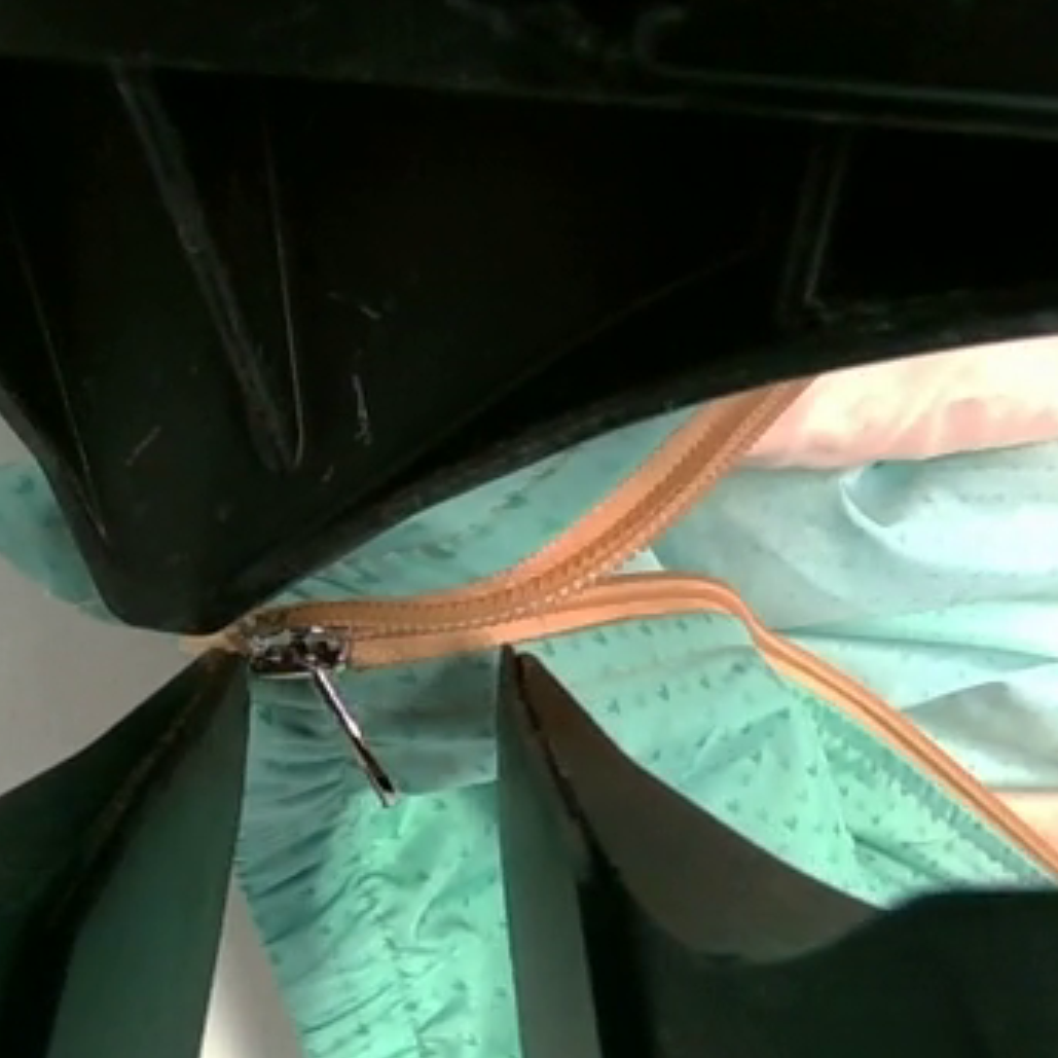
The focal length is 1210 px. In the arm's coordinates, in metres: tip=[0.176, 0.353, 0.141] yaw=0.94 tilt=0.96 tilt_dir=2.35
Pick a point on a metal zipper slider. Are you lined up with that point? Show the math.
Metal zipper slider: at (300, 655)
Where the gripper would land if lowered vertically: (368, 680)
Error right in the image ~ -0.010 m
Error up in the image ~ 0.003 m
Image right, in the arm's axes = (cos(yaw), sin(yaw)) = (cos(0.94), sin(0.94)) = (0.590, 0.808)
Image up, in the arm's axes = (-sin(yaw), cos(yaw)) = (-0.808, 0.590)
Move = error right * image right + error up * image up = -0.010 * (0.590, 0.808) + 0.003 * (-0.808, 0.590) = (-0.008, -0.006) m
Goal = tip + move = (0.176, 0.353) + (-0.008, -0.006) = (0.168, 0.347) m
Length of the move = sqrt((-0.008)**2 + (-0.006)**2) = 0.010 m
Lined up (within 0.02 m)? 0.010 < 0.02, so yes
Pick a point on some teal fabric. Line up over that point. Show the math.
Teal fabric: at (451, 1019)
Where the gripper would land if lowered vertically: (368, 680)
Error right in the image ~ 0.027 m
Error up in the image ~ -0.064 m
Image right, in the arm's axes = (cos(yaw), sin(yaw)) = (cos(0.94), sin(0.94)) = (0.590, 0.808)
Image up, in the arm's axes = (-sin(yaw), cos(yaw)) = (-0.808, 0.590)
Move = error right * image right + error up * image up = 0.027 * (0.590, 0.808) + (-0.064) * (-0.808, 0.590) = (0.068, -0.016) m
Goal = tip + move = (0.176, 0.353) + (0.068, -0.016) = (0.244, 0.337) m
Length of the move = sqrt(0.068**2 + (-0.016)**2) = 0.070 m
Lined up before the move (within 0.02 m)? 0.070 >= 0.02, so no
